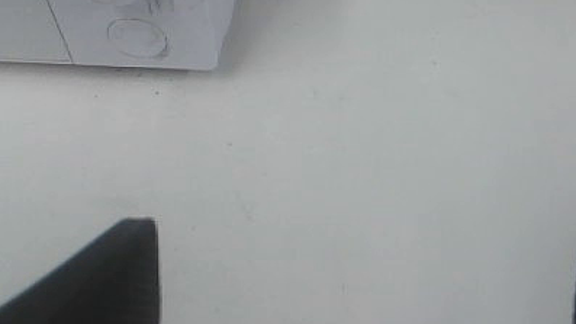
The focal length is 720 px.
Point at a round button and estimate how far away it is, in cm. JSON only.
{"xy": [137, 37], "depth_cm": 44.8}
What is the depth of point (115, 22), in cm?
43.9
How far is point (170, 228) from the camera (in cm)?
42.2
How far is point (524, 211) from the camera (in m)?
0.441
